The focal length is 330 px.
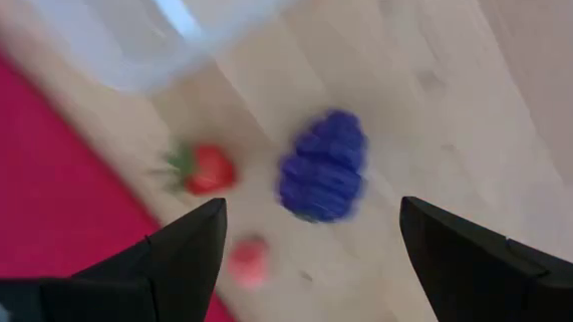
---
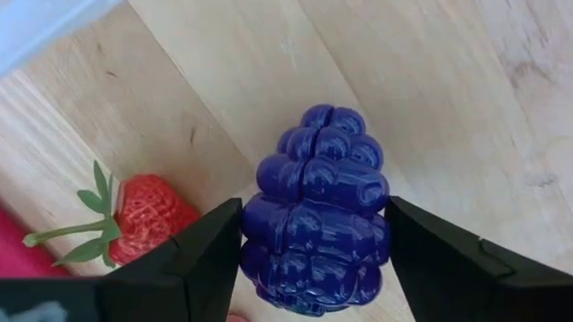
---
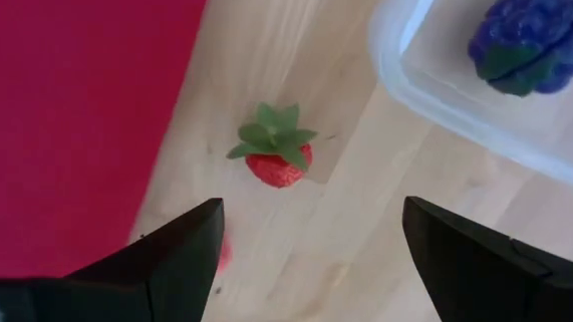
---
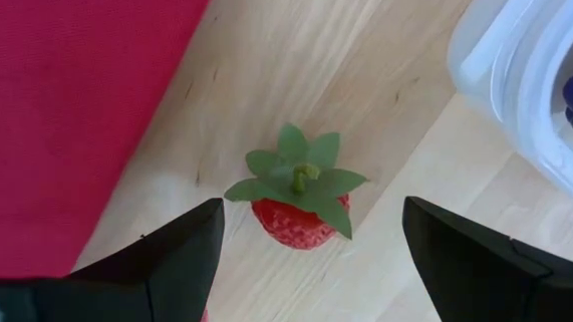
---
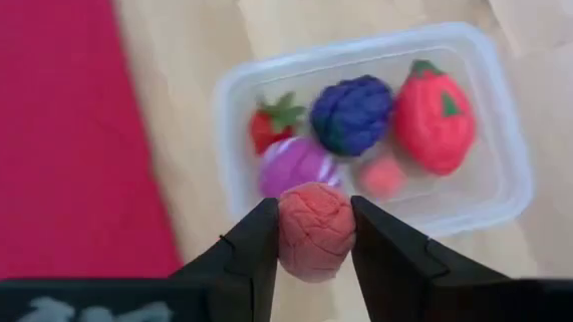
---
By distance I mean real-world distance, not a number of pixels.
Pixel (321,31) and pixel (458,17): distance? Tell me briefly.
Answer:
The Euclidean distance from pixel (321,31) to pixel (458,17) measures 10.7 centimeters.
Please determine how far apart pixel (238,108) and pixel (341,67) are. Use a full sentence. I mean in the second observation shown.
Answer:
A straight line from pixel (238,108) to pixel (341,67) would be 3.9 centimeters long.
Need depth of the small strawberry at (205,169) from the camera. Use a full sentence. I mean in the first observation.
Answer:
The small strawberry at (205,169) is at a depth of 19.5 centimeters.
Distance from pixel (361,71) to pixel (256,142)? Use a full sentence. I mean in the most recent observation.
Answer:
The actual distance between pixel (256,142) and pixel (361,71) is close to 8.3 centimeters.
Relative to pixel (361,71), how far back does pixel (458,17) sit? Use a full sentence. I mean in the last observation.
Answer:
Behind pixel (361,71), at a greater camera distance, sits pixel (458,17), by 4.2 centimeters.
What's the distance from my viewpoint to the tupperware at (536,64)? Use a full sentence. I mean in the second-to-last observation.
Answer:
The tupperware at (536,64) has a depth from the camera of 6.9 centimeters.
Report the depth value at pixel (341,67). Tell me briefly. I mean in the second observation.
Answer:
The range from the camera to pixel (341,67) is 11.1 centimeters.
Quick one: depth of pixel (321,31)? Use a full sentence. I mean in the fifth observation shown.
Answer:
From where the picture was taken, pixel (321,31) is about 25.3 centimeters away.
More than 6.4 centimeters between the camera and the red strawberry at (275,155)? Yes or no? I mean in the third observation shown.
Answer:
Yes
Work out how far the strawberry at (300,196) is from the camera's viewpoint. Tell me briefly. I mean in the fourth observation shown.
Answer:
The strawberry at (300,196) sits 9.8 centimeters from the camera.
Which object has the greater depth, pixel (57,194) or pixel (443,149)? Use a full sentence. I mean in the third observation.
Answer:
Of the pair pixel (57,194) and pixel (443,149), the one farther out is pixel (443,149).
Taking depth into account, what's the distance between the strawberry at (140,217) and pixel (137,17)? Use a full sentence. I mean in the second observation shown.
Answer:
Taking depth into account, the strawberry at (140,217) and pixel (137,17) are 6.6 centimeters apart.
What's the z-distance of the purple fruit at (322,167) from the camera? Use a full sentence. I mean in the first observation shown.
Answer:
The camera depth at the purple fruit at (322,167) is 16.7 centimeters.
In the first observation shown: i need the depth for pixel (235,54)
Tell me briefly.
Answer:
Pixel (235,54) sits 18.1 centimeters from the camera.
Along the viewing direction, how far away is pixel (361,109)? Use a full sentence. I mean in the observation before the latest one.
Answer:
Relative to the camera, pixel (361,109) sits at a depth of 11.9 centimeters.
